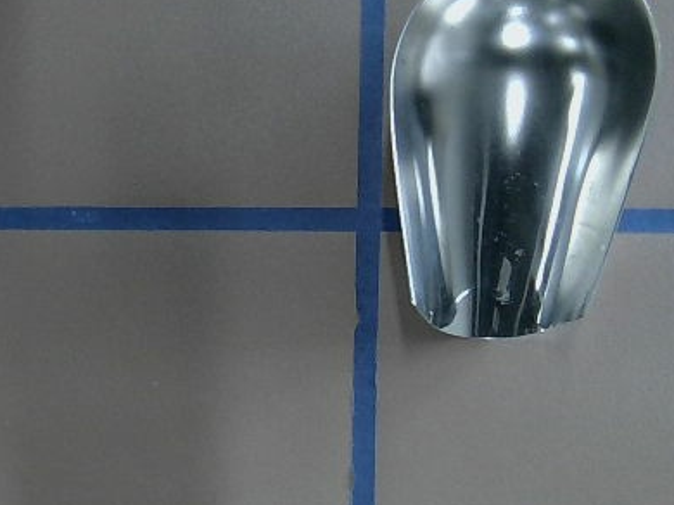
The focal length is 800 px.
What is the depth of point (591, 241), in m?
0.312
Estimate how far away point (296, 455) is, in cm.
34.3
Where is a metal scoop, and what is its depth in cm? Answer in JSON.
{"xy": [526, 59], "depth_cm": 30.2}
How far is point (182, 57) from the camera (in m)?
0.342
